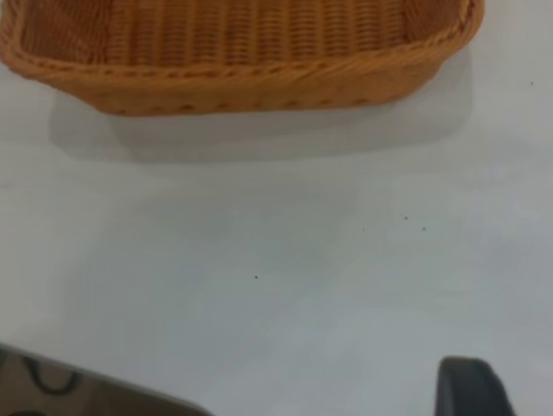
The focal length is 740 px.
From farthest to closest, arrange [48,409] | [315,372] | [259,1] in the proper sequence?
[48,409], [259,1], [315,372]

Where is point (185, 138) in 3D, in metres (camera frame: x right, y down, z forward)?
(-0.062, -0.048, 0.510)

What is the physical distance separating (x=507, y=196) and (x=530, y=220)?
0.81 inches

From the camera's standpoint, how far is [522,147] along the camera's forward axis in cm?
48.4

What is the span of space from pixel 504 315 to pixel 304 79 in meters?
0.178

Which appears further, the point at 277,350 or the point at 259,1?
the point at 259,1

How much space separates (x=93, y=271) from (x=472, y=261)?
0.767ft

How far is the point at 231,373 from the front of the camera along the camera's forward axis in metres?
0.429

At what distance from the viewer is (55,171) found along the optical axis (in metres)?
0.507

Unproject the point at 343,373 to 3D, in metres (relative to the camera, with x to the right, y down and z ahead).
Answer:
(0.038, 0.095, 0.424)

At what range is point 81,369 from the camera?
0.440 meters

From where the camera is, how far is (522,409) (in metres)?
0.407

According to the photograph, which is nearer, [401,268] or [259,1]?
[401,268]

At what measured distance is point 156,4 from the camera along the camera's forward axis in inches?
22.04

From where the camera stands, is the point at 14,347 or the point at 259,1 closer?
the point at 14,347

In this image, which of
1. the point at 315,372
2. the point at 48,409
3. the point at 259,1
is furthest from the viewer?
the point at 48,409

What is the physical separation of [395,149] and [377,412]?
174 mm

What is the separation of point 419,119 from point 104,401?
908 mm

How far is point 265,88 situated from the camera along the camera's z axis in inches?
17.03

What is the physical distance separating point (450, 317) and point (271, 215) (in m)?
0.127

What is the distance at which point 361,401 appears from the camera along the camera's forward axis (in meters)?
0.416

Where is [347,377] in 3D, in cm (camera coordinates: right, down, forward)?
(4.0, 9.6, 42.3)

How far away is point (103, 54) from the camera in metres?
0.541
